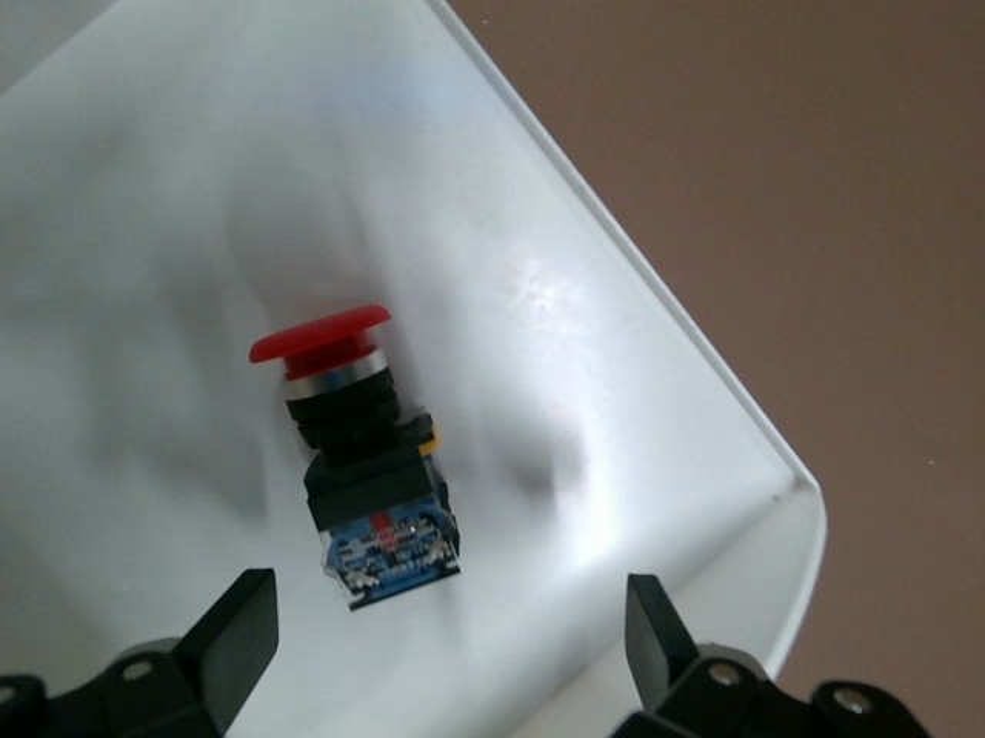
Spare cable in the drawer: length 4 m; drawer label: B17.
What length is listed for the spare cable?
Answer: The spare cable is listed as 4 m long.
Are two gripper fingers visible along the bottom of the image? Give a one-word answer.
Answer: Yes
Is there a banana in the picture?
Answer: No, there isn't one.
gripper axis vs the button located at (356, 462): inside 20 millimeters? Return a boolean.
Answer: false
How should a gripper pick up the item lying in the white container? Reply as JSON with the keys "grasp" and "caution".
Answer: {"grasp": "close the jaws across the sides of the dark middle section", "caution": "avoid squeezing the clear housing at the end too hard"}
